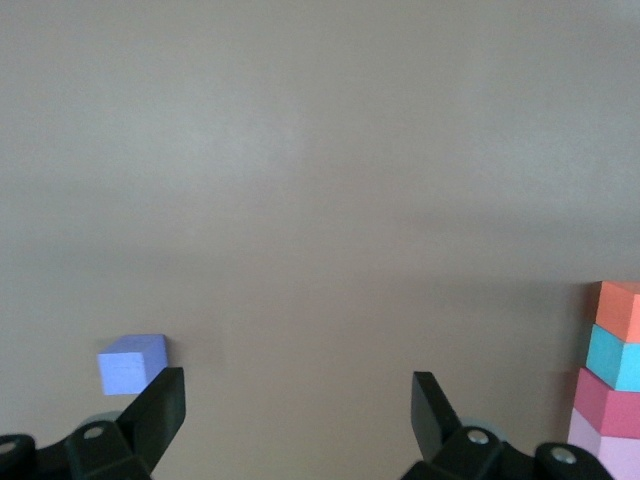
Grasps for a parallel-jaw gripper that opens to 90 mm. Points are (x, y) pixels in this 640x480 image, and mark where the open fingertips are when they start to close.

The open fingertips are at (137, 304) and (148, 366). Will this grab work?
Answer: No

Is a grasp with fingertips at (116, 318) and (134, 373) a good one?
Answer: No

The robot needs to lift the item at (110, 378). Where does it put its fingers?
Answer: [[129, 333], [140, 390]]

